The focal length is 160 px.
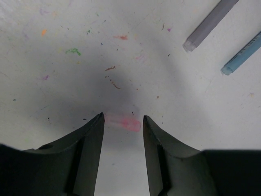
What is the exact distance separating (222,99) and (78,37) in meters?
0.195

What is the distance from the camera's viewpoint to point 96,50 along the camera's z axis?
12.5 cm

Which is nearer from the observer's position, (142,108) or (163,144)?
(163,144)

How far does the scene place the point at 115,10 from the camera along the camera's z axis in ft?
0.378

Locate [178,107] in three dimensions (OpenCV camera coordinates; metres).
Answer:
(0.058, 0.010, 0.191)

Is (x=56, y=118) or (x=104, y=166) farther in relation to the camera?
(x=104, y=166)

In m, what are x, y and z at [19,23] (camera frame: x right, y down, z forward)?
(-0.070, -0.048, 0.100)

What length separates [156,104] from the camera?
6.90 inches

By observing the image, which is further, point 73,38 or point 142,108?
point 142,108

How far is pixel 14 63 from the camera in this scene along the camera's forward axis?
0.358ft

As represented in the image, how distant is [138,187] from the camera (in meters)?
0.249

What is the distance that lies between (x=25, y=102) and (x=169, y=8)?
13.8 centimetres

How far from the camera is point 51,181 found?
0.057 meters

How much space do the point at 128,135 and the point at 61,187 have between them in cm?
12.1

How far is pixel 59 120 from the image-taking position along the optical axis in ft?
0.470

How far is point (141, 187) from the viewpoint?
0.828 ft
